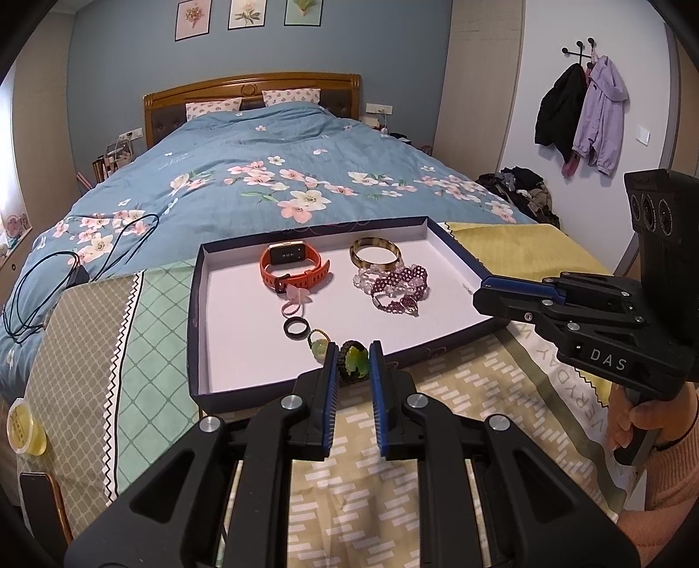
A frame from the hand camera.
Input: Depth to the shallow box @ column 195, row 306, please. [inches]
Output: 8 inches
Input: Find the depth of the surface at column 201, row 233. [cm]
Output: 43 centimetres
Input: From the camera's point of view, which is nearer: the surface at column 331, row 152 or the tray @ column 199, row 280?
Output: the tray @ column 199, row 280
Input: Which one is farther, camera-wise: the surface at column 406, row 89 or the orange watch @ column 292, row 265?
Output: the surface at column 406, row 89
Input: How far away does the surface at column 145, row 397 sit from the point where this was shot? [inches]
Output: 6 inches
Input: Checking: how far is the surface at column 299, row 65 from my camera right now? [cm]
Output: 161 centimetres
